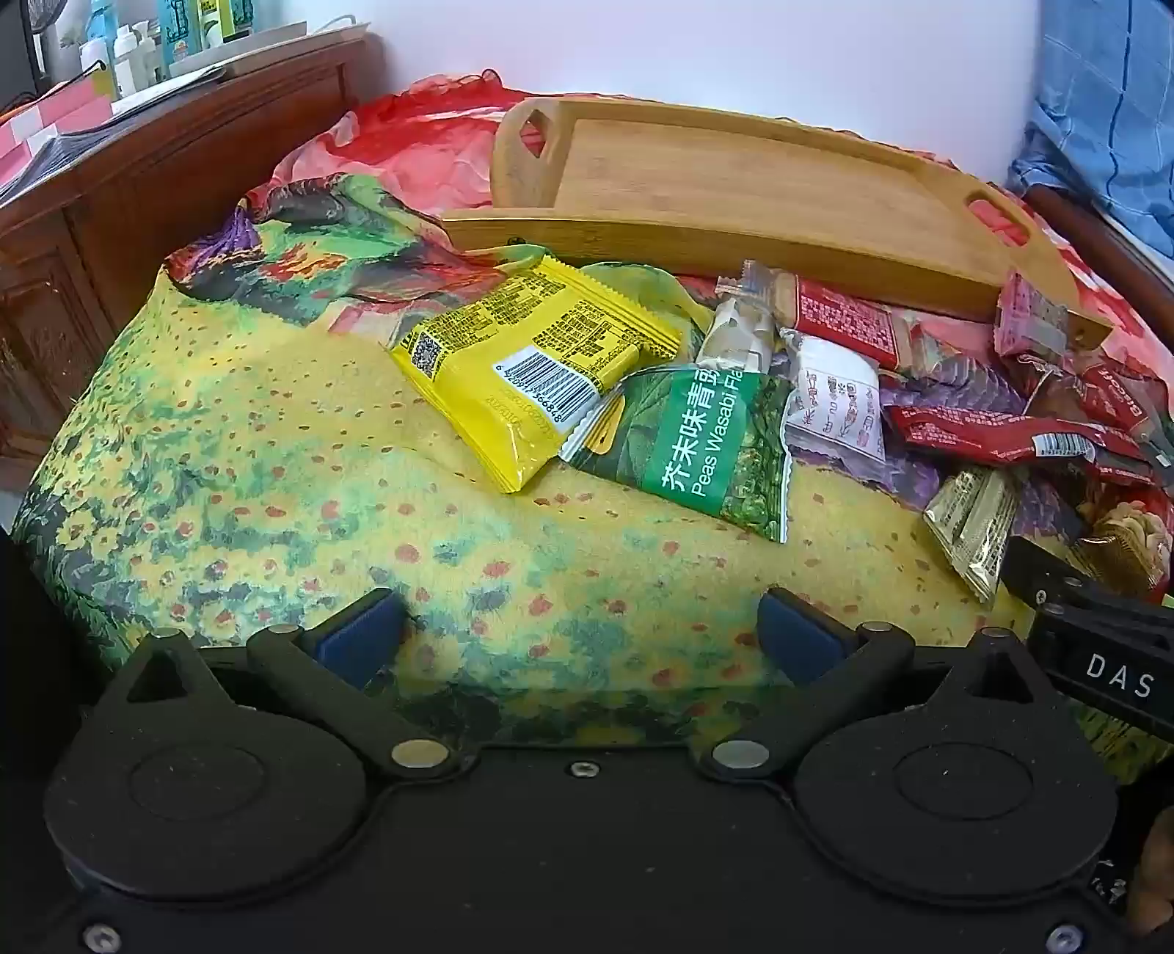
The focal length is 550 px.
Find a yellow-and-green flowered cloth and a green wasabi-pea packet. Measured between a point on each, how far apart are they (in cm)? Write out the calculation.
Yellow-and-green flowered cloth: pixel (243, 470), depth ≈ 16.3 cm
Green wasabi-pea packet: pixel (705, 448), depth ≈ 15.4 cm
Gap across the image ≈ 15.2 cm
Depth gap = 16.3 - 15.4 = 0.9 cm
Total distance = √(gap across the image² + depth gap²) = √(15.2² + 0.9²) = 15.2 cm
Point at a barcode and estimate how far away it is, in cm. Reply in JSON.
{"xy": [525, 364], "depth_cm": 17.4}
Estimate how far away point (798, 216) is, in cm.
26.4
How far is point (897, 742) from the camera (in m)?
0.055
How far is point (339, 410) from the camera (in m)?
0.181
